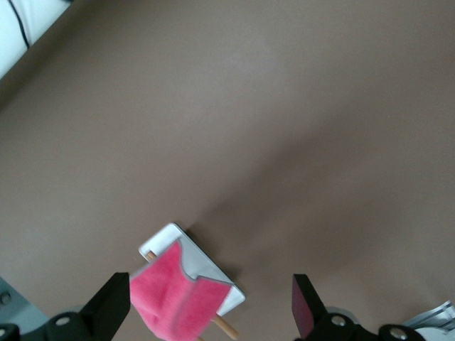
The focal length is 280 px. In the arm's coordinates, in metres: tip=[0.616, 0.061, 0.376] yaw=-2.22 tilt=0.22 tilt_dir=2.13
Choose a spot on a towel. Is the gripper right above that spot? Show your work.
Towel: pixel (173, 302)
Where the gripper would land: (239, 149)
Error right in the image: about -0.105 m
Error up in the image: about -0.232 m
Image right, in the arm's axes = (cos(yaw), sin(yaw)) = (cos(-2.22), sin(-2.22)) = (-0.605, -0.797)
Image up, in the arm's axes = (-sin(yaw), cos(yaw)) = (0.797, -0.605)
Move = error right * image right + error up * image up = -0.105 * (-0.605, -0.797) + (-0.232) * (0.797, -0.605) = (-0.121, 0.224) m
New position = tip + move = (0.616, 0.061) + (-0.121, 0.224) = (0.495, 0.285) m
Length of the move = sqrt((-0.121)^2 + 0.224^2) = 0.255 m
Lined up (within 0.02 m)? 0.255 >= 0.02, so no
